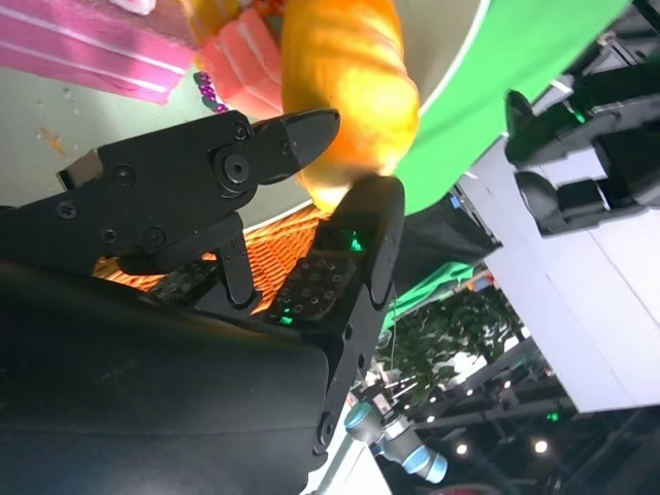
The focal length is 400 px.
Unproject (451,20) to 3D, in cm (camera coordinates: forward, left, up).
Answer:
(17.1, -5.0, 9.8)

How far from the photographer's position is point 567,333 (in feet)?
6.702

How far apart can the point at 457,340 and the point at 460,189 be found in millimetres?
2679

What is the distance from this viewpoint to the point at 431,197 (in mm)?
652

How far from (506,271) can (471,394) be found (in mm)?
3213

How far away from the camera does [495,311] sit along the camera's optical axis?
3487mm

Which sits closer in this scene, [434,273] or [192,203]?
[192,203]

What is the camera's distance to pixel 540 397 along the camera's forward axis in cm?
446.4

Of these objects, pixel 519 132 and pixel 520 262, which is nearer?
pixel 519 132

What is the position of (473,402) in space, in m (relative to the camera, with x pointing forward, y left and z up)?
(4.802, -1.668, -1.879)

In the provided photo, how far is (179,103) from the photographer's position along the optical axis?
0.777 feet

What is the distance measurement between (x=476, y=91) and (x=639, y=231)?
5.388 feet

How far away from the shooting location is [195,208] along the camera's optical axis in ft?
0.336

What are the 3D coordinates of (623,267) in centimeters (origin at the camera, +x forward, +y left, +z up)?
(172.9, -125.6, -9.0)

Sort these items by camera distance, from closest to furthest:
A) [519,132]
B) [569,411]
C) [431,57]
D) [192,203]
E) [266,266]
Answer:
1. [192,203]
2. [431,57]
3. [519,132]
4. [266,266]
5. [569,411]

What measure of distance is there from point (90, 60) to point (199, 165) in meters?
0.078

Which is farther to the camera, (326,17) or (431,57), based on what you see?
(431,57)

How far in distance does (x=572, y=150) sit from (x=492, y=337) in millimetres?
3578

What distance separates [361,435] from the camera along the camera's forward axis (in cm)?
127.8

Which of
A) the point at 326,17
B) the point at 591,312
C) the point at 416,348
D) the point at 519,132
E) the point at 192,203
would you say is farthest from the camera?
the point at 416,348

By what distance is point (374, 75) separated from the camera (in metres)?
0.152

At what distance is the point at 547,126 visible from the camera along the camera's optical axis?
9.25 inches

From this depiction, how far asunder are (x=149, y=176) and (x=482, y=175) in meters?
2.161
